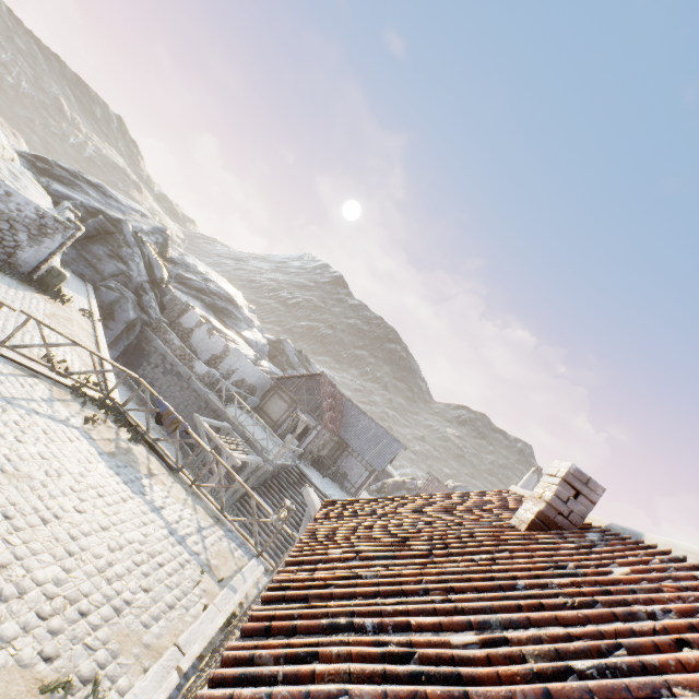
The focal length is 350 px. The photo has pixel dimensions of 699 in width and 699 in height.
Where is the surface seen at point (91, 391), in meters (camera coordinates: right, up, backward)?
(-8.10, -1.32, -10.96)

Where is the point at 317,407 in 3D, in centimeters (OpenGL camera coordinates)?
(-245, -444, -2658)

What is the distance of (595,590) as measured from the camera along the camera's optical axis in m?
3.01

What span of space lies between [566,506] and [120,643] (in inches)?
269

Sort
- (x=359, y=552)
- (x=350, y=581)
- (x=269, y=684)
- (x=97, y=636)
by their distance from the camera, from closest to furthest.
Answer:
(x=269, y=684) → (x=350, y=581) → (x=359, y=552) → (x=97, y=636)

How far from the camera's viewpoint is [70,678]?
14.5ft

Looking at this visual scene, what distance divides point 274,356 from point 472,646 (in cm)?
4509

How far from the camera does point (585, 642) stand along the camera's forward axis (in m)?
2.28

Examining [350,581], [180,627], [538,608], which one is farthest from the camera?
[180,627]

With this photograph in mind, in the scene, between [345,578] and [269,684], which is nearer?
[269,684]

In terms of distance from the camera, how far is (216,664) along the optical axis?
13.1 feet

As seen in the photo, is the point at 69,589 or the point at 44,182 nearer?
the point at 69,589

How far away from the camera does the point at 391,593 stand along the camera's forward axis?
10.6ft

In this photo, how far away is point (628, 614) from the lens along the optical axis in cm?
262

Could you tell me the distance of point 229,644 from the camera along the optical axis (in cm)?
258

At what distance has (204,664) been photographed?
5.62m

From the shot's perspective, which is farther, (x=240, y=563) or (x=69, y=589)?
(x=240, y=563)

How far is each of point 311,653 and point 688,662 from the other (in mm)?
2295

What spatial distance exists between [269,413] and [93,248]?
54.4ft

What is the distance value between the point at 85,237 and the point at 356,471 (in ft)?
86.8

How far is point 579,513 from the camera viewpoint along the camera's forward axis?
4770 millimetres

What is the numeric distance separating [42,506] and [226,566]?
4349 mm

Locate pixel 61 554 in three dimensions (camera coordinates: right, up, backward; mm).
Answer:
(-4741, -3374, -5758)
